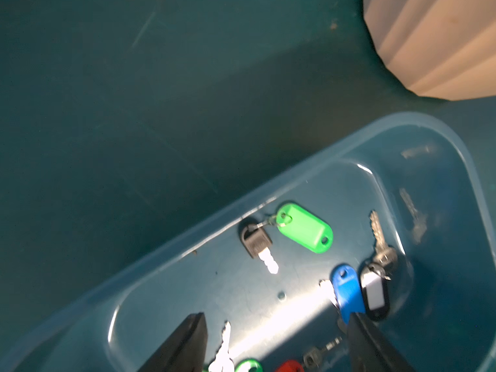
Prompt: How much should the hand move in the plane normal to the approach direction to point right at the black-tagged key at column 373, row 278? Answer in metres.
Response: Right 0.079 m, down 0.054 m

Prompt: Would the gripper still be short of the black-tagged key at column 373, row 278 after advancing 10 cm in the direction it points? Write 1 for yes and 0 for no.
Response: 0

